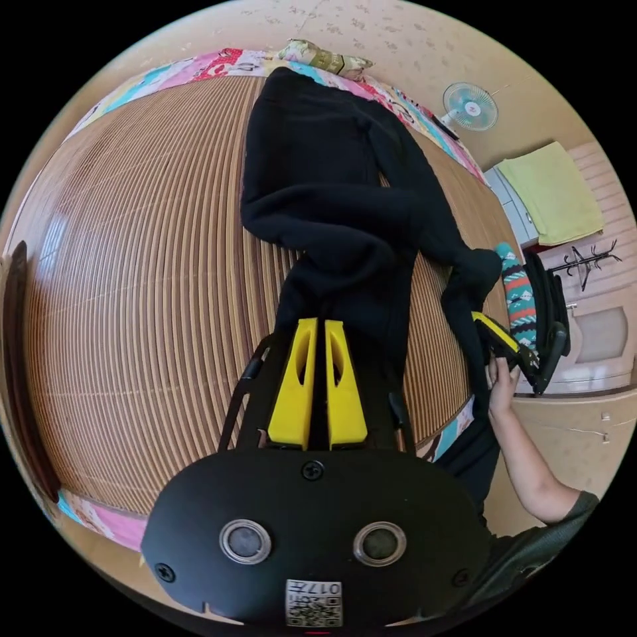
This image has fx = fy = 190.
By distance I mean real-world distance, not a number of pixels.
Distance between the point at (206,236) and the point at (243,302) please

roughly 0.086 meters

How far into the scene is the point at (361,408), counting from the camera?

roughly 0.072 meters

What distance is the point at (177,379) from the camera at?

roughly 0.140 meters

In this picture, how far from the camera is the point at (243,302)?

roughly 0.175 meters

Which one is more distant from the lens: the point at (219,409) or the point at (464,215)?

the point at (464,215)

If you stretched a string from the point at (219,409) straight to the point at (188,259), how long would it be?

roughly 0.151 meters

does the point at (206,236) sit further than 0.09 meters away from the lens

yes

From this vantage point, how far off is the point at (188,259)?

roughly 0.158 meters

